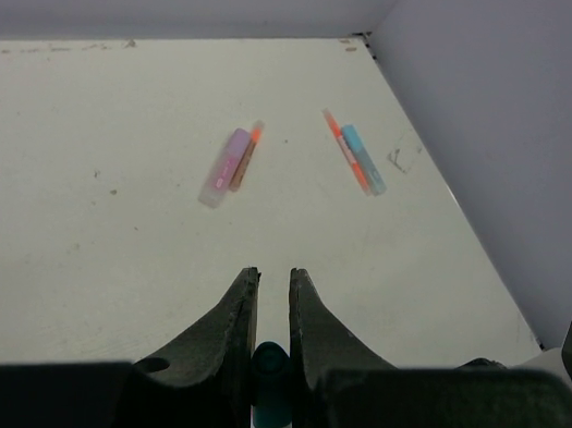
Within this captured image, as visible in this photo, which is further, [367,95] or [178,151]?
[367,95]

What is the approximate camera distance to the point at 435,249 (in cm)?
65.4

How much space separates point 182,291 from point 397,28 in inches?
25.39

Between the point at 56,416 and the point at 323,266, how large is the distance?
51.9 centimetres

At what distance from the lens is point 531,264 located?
69.7 centimetres

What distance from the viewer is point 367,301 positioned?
55.4 cm

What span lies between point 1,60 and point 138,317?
31.7cm

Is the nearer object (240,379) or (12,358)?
(240,379)

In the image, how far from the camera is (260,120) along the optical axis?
1.960 ft

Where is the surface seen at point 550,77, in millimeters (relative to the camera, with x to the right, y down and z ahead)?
(395, -203, 606)

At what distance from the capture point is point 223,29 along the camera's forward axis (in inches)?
25.09

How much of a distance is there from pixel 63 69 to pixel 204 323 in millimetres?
502

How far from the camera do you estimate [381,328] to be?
21.50 inches

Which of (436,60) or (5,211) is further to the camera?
(436,60)

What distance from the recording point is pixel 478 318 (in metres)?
0.636

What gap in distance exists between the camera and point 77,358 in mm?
385

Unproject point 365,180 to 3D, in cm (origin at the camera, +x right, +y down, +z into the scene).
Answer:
(12.1, -5.2, 64.1)

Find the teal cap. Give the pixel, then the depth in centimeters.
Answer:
(270, 369), 12.1 centimeters
